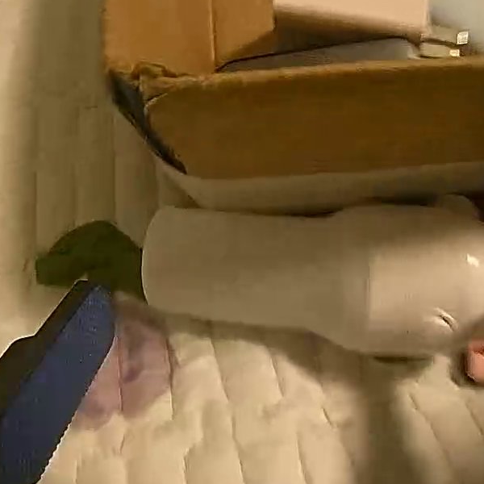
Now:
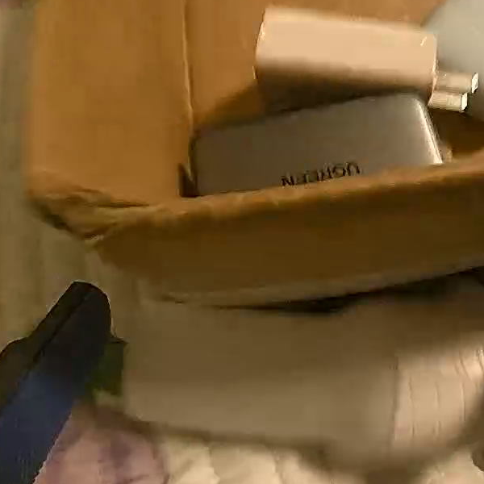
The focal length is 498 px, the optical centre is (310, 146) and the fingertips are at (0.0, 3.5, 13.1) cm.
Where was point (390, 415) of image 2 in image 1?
[375, 311]
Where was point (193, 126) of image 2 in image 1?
[215, 64]
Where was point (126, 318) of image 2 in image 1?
[145, 221]
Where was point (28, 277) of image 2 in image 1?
[64, 191]
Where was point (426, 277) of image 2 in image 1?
[416, 190]
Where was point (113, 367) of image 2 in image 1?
[132, 269]
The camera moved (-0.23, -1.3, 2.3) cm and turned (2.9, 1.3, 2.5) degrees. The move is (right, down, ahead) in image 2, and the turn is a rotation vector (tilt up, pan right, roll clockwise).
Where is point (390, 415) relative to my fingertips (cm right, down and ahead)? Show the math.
In image 1: (375, 311)
Lens distortion: too large to triangulate
Depth ≈ 8.9 cm
Right of the camera ≈ 1.6 cm
Down from the camera ≈ 5.4 cm
From the fingertips = (right, down, depth) − fingertips = (1.6, 5.4, 8.9) − (0.0, 3.5, 13.1) = (1.6, 1.9, -4.2) cm
Between the fingers? maybe
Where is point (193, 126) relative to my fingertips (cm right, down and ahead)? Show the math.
In image 1: (215, 64)
Lens distortion: small
Corrected for the turn = (215, 64) rotated by (-2.9, -1.3, -2.5) degrees = (201, 94)
Shift in y = 94 − 126 = -32 px
Pixels from centre = 94 − 146 = -52 px
Depth = (focal length × move down − pixels from centre × move ahead) ÷ shift = (498 × (-1.3) − (-52) × 2.3) ÷ (-32) = (-647.4 − (-119.6)) ÷ (-32) = -527.8 ÷ (-32) = 16.5 cm
Right of the camera = (x − centre x) × depth ÷ focal length = (193 − 310) × 16.5 ÷ 498 = -3.9 cm
Down from the camera = (y − centre y) × depth ÷ focal length = (126 − 146) × 16.5 ÷ 498 = -0.7 cm
From the fingertips = (right, down, depth) − fingertips = (-3.9, -0.7, 16.5) − (0.0, 3.5, 13.1) = (-3.9, -4.2, 3.4) cm
Between the fingers? no
